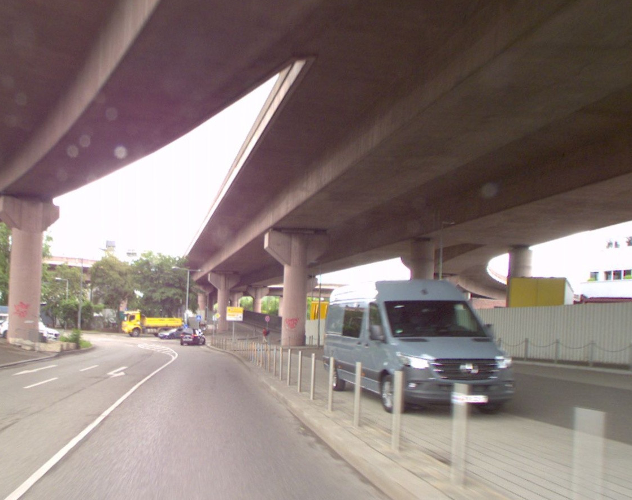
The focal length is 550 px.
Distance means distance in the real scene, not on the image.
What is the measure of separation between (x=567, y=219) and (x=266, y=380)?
35.7 meters

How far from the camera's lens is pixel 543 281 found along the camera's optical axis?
34823 mm

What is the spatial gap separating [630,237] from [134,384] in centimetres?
8239

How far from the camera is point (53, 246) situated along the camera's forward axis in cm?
6537

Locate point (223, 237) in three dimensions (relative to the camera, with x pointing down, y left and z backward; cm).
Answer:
(-162, 1217, -7015)

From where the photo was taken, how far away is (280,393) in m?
11.9

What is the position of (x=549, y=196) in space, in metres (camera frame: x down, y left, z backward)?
(-2.80, -12.98, -38.47)

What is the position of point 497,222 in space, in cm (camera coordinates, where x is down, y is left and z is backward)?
(-171, -1250, -4664)

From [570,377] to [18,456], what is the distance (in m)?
17.3

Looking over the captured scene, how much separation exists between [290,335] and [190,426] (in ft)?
129

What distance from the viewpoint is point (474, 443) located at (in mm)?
7648

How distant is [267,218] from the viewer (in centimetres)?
4918

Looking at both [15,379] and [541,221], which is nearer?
[15,379]

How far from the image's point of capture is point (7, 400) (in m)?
9.82

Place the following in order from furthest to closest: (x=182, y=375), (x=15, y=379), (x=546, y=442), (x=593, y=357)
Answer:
(x=593, y=357) → (x=182, y=375) → (x=15, y=379) → (x=546, y=442)

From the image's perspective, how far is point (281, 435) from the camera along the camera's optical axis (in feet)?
25.2

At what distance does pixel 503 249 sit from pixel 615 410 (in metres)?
50.1

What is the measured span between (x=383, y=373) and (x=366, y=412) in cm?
112

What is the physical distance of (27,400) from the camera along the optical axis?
10139 millimetres

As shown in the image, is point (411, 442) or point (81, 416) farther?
point (81, 416)

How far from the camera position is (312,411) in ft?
29.6

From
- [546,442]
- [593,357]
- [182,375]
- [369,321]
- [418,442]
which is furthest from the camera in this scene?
[593,357]

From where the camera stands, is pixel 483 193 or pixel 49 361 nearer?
pixel 49 361
